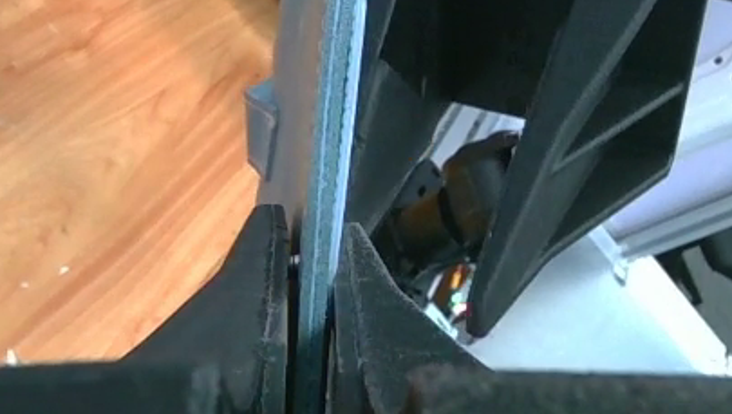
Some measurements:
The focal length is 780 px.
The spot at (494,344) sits 73.6 centimeters from the camera.
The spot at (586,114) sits 16.9 centimeters from the camera.
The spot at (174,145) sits 56.4 centimeters from the camera.
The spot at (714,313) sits 307.1 centimeters from the camera.
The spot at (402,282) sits 65.8 centimeters from the camera.
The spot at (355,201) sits 18.2 centimeters from the camera.
